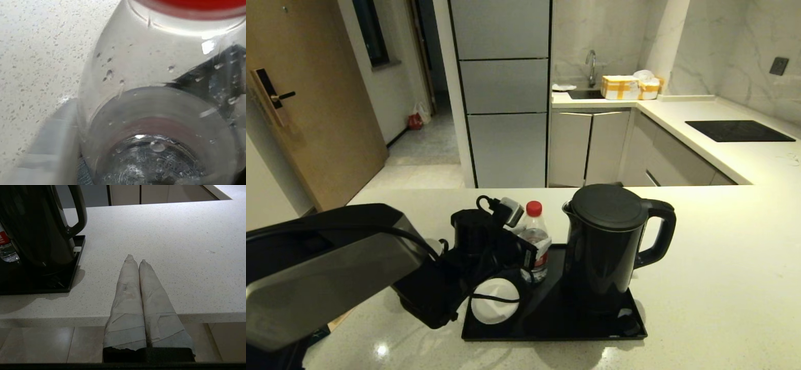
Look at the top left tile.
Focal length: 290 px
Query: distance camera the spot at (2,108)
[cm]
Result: 31.3
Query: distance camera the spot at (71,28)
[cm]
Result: 39.8
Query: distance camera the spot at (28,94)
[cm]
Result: 32.5
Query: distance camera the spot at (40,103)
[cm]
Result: 31.5
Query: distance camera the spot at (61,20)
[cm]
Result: 40.8
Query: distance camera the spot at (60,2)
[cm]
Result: 43.3
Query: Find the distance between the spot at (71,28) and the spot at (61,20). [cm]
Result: 2.1
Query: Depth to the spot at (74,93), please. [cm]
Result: 32.2
